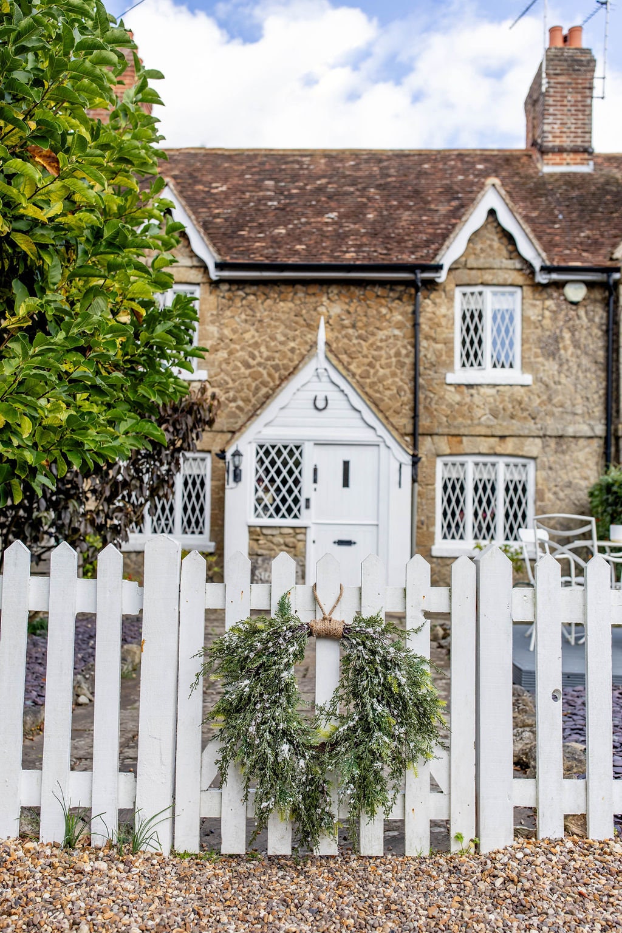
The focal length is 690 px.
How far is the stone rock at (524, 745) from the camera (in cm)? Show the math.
Edges: (524, 726), (523, 768)
Physical size ≈ 25.8 cm
Size in pixels = sqrt((524 - 523)^2 + (768 - 726)^2) = 42 px
Distance from the camera = focal length * physical size / size in pixels = 690 * 25.8 / 42 = 423.9 cm
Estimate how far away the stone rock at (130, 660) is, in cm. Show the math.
Edges: (130, 643), (130, 674)
Physical size ≈ 29.4 cm
Size in pixels = 674 - 643 = 31 px
Distance from the camera = focal length * physical size / size in pixels = 690 * 29.4 / 31 = 654.4 cm
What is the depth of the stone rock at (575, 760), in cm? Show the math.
Edges: (574, 741), (575, 778)
Physical size ≈ 19.3 cm
Size in pixels = sqrt((575 - 574)^2 + (778 - 741)^2) = 37 px
Distance from the camera = focal length * physical size / size in pixels = 690 * 19.3 / 37 = 359.9 cm
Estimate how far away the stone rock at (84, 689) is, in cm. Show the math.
Edges: (82, 674), (82, 705)
Physical size ≈ 25.9 cm
Size in pixels = 705 - 674 = 31 px
Distance from the camera = focal length * physical size / size in pixels = 690 * 25.9 / 31 = 576.5 cm
